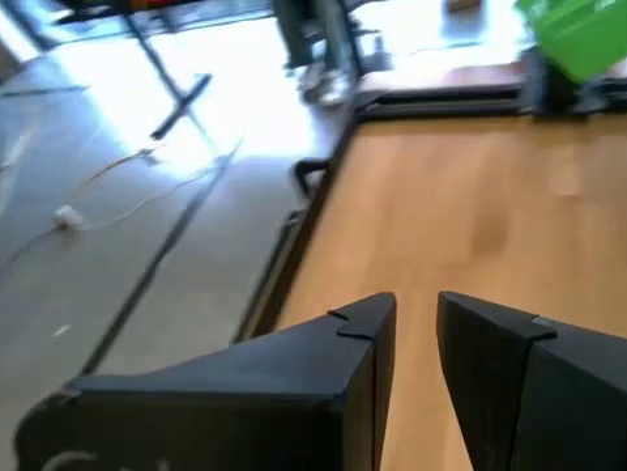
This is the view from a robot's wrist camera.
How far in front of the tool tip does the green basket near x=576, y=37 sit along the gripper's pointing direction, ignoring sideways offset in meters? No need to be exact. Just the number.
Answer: 0.36
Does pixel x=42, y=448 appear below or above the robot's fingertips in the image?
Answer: below
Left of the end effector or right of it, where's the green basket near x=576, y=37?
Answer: right
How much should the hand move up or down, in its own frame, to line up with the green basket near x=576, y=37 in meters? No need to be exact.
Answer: up 0.10
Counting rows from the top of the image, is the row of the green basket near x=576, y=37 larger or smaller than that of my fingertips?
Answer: smaller
